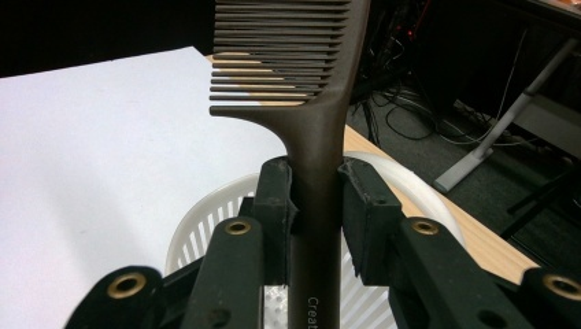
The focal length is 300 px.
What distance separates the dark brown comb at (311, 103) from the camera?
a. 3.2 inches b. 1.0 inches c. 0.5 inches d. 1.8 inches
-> a. 3.2 inches
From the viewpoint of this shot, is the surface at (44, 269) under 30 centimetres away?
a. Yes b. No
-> a. Yes
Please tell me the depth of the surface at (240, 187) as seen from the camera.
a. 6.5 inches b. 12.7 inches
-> a. 6.5 inches
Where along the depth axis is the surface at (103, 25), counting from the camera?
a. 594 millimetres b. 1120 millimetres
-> a. 594 millimetres
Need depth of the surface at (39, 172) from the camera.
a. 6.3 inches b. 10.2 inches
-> b. 10.2 inches
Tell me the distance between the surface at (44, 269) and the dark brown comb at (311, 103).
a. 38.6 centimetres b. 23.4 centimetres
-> b. 23.4 centimetres
